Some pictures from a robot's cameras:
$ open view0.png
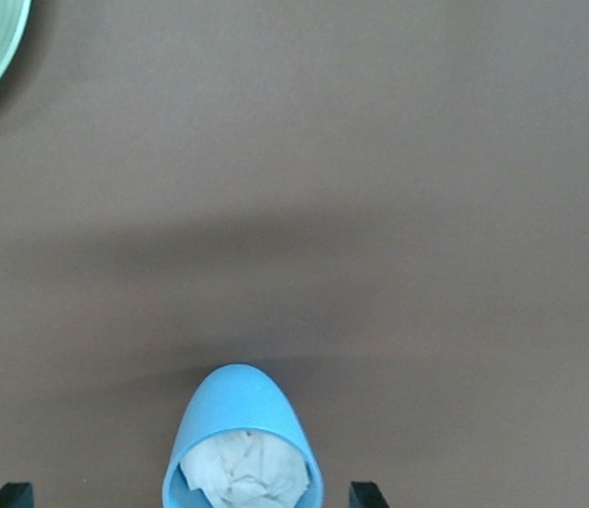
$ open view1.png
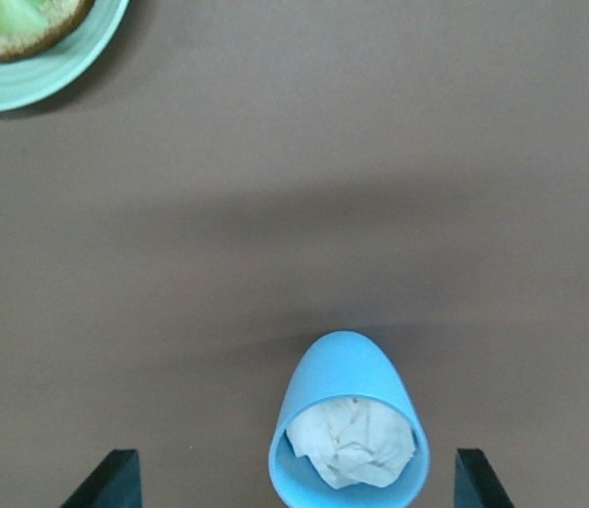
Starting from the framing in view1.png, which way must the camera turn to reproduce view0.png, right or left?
right
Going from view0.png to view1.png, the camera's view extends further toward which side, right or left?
left
